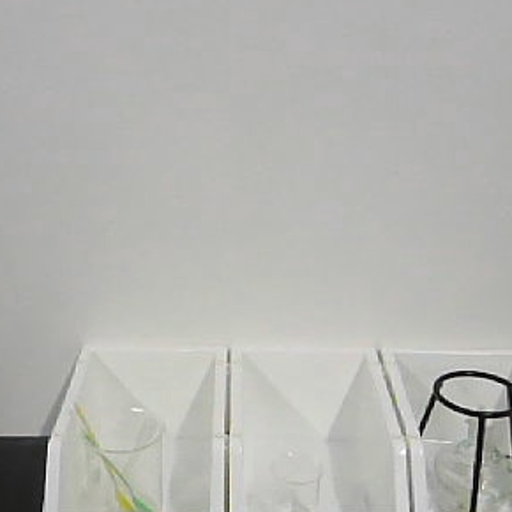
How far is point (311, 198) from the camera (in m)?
0.853
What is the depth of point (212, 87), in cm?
81.4
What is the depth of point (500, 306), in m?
0.898
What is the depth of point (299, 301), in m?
0.899
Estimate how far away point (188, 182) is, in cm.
85.2
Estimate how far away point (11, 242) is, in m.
0.871
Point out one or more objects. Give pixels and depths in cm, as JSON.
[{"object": "small clear glass beaker", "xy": [293, 484], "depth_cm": 86.6}]
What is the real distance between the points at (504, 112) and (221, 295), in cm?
32.8
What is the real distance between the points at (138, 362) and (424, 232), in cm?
32.3
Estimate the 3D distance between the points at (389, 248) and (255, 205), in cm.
14.2
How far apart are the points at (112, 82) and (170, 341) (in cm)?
27.1
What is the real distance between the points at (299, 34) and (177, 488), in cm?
45.3
